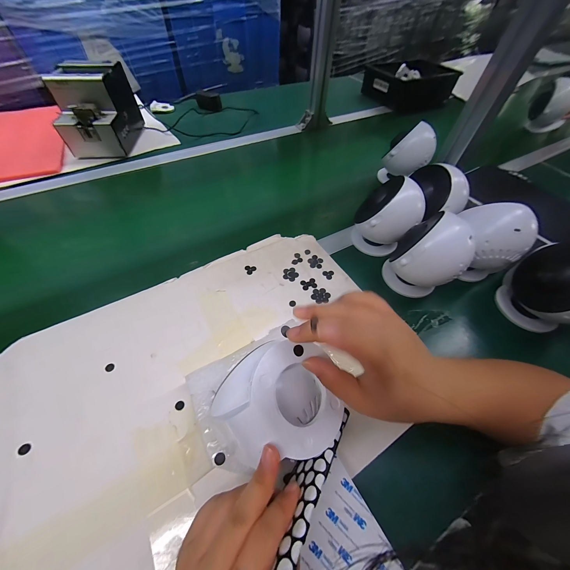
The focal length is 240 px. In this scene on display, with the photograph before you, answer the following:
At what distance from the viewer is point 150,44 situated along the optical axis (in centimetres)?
78.4

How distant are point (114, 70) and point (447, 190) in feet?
2.495

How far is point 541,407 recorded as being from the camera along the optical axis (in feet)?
0.722

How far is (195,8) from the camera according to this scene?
0.773 m

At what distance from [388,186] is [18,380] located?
565mm

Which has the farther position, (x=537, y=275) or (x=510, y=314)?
(x=510, y=314)

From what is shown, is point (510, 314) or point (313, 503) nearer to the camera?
point (313, 503)

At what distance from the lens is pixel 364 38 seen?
116.1 cm

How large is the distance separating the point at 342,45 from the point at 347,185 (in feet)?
2.364

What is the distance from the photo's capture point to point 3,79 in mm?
679

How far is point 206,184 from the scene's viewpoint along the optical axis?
1165mm

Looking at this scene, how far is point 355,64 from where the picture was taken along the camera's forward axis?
1225 millimetres

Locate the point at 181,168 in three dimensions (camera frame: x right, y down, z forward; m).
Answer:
(-0.462, -0.522, 1.098)

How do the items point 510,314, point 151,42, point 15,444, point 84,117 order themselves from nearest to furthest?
point 15,444 < point 510,314 < point 84,117 < point 151,42

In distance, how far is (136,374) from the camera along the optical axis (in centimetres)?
31.3

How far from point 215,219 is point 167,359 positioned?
3.500 feet

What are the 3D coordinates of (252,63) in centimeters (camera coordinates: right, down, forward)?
(-12.5, -86.1, 95.1)

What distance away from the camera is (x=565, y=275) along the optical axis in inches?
12.43

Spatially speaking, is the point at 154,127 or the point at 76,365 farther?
the point at 154,127

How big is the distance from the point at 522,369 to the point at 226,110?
3.146 feet

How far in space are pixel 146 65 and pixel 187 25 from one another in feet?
0.602

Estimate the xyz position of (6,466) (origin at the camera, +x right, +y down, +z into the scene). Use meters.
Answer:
(-0.285, 0.186, 0.251)

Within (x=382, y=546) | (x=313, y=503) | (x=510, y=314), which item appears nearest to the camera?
(x=313, y=503)
